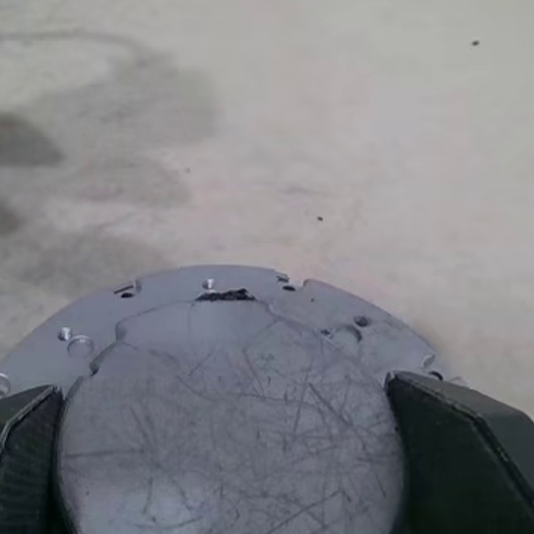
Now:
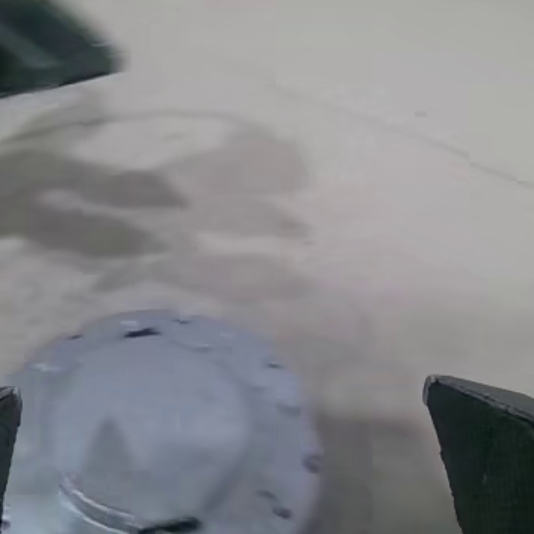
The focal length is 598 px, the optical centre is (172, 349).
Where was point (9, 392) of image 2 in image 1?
on the gripper
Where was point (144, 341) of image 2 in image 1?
moved
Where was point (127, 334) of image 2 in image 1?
moved
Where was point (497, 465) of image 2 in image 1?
on the gripper
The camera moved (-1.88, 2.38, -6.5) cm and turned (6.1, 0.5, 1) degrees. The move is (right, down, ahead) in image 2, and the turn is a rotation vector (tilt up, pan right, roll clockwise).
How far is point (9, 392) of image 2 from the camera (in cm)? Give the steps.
Match in image 1: it moves with the camera, so can't triangulate
Depth by eye ≈ 10.1 cm
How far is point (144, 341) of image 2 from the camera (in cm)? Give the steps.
Match in image 1: it moved, so can't triangulate
Depth by eye ≈ 18.5 cm
